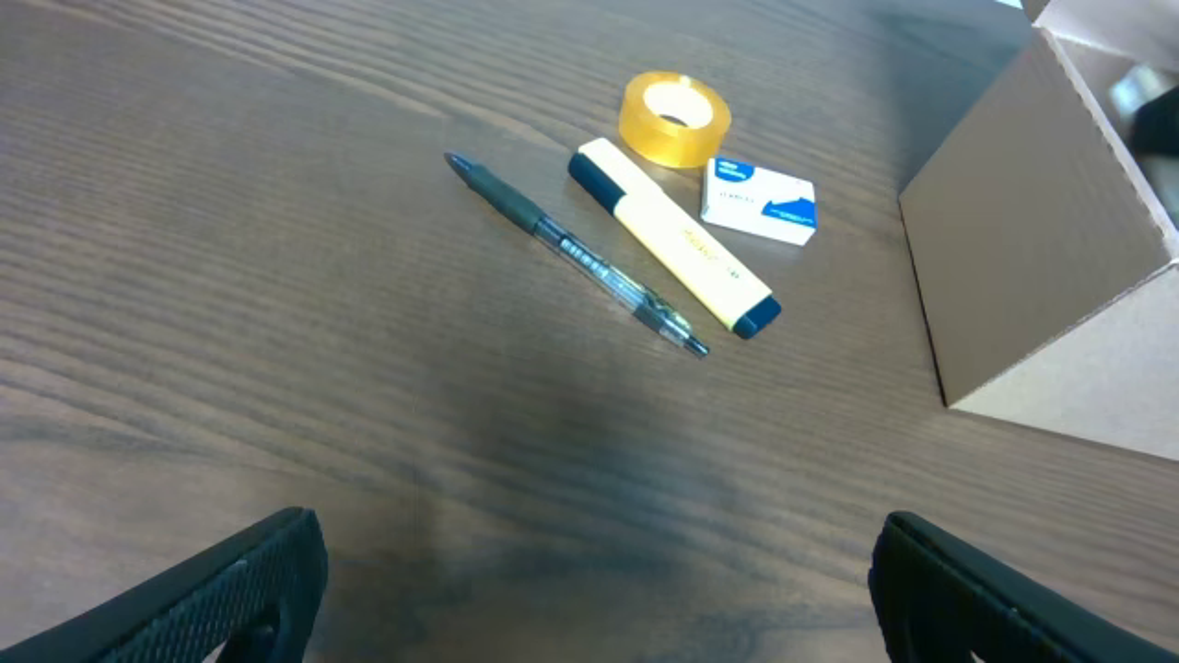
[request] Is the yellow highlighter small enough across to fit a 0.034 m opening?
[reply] Yes.
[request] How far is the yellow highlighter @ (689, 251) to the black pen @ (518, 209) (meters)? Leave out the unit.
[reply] 0.075
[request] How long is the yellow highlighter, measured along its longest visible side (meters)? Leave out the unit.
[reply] 0.116
